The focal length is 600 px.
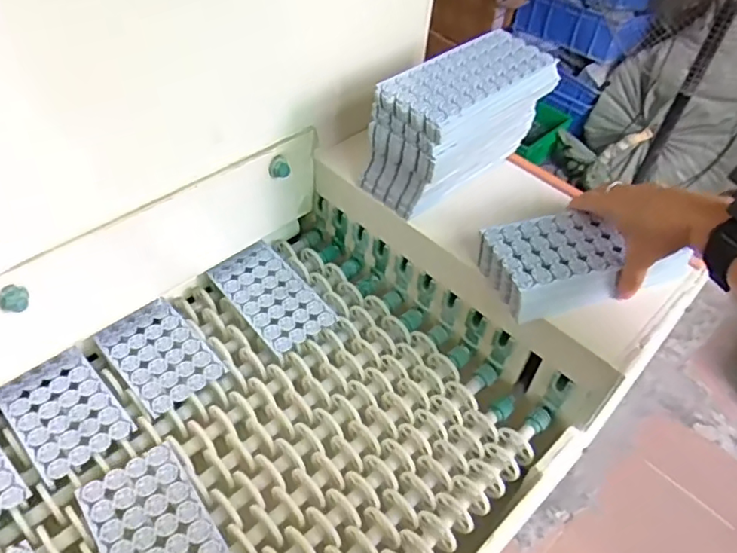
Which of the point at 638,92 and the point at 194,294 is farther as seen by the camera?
the point at 638,92

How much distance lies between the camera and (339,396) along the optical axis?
23.90 inches

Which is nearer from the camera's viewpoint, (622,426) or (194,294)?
(194,294)

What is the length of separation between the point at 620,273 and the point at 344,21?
389 millimetres

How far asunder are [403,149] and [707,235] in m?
0.28

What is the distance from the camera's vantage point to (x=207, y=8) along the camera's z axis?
1.812 ft

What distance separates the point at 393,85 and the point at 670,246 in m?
0.29

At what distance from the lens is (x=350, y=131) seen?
2.408ft

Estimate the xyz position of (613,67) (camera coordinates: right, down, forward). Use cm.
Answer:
(92.3, -78.9, 226.5)

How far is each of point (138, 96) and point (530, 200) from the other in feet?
1.46

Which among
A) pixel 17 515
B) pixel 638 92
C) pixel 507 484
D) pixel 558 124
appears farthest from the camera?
pixel 558 124

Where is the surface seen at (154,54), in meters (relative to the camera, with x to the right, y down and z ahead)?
(-0.198, -0.205, 0.555)

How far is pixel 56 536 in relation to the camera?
49.9 centimetres

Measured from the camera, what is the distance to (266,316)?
65.8cm

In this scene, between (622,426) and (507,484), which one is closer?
(507,484)

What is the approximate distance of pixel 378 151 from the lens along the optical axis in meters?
0.62

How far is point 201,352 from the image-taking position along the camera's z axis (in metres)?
0.62

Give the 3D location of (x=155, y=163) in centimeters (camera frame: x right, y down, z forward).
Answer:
(-20.8, -11.1, 58.5)

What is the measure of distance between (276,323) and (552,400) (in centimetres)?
30.0

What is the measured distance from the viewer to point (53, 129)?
1.774 ft

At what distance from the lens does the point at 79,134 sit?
553 mm

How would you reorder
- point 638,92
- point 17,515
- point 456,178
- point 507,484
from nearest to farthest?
point 17,515, point 507,484, point 456,178, point 638,92

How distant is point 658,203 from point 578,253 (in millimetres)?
83
